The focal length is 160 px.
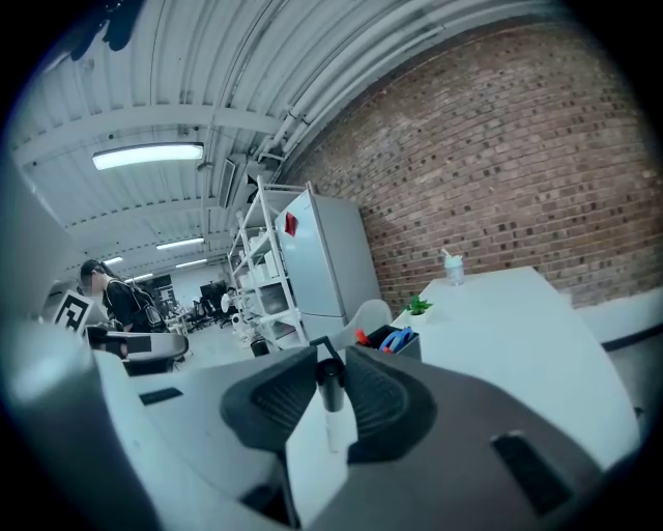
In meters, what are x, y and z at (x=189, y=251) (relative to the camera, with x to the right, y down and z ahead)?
(-4.221, -0.423, 3.675)

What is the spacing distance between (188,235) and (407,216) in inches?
202.99

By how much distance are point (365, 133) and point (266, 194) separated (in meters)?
1.086

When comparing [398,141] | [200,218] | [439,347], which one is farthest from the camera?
[200,218]

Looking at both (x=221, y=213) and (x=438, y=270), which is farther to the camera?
(x=221, y=213)

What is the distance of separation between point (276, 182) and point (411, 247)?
2.264 meters

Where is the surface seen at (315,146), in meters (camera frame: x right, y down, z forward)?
(-0.195, -1.421, 1.601)

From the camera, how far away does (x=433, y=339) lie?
1.261 ft

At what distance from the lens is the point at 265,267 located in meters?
1.804

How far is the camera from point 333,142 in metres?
1.416

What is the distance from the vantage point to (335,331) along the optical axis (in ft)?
3.388

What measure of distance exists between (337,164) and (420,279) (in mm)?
1353

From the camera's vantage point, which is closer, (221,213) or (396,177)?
(396,177)

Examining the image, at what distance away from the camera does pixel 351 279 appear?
109.2 cm

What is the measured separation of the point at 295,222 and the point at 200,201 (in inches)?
106.44

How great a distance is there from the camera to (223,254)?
4.351 m

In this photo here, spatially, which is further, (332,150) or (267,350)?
(267,350)

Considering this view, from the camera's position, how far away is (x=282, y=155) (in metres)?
1.792

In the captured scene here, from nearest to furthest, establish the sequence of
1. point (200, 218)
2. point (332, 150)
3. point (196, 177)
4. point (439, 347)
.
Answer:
point (439, 347), point (332, 150), point (196, 177), point (200, 218)

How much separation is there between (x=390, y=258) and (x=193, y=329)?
6.563 metres

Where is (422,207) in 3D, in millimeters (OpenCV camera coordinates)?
(658, -421, 1010)

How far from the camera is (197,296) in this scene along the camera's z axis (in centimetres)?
406.0

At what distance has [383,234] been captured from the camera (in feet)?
4.186
